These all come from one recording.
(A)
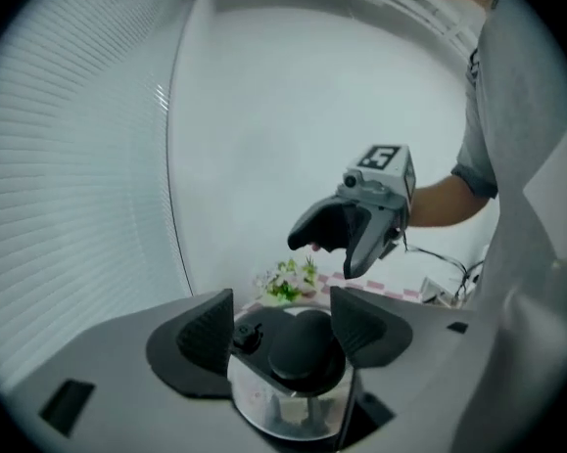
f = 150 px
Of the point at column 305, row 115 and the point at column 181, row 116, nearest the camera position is the point at column 181, row 116.
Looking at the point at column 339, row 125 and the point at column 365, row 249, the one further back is the point at column 339, row 125.
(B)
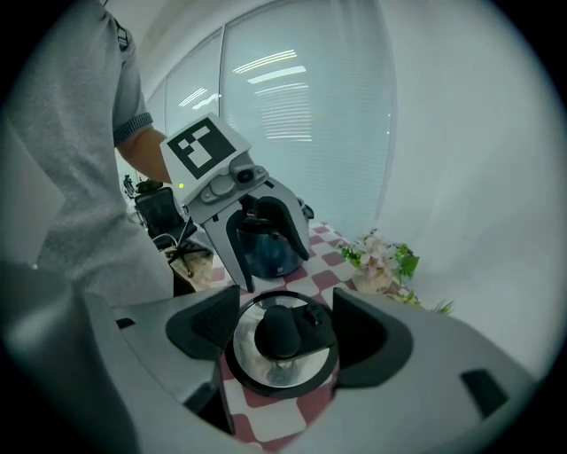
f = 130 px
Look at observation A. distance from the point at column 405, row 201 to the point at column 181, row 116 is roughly 78.0 cm
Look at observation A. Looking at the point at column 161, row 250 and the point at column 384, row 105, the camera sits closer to the point at column 161, row 250.
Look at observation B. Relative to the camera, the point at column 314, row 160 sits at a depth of 67.3 cm.
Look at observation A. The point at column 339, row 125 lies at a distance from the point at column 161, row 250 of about 97.8 cm.
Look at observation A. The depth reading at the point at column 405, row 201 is 13.9 cm.
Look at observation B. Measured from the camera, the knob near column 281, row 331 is 19.1 cm away.
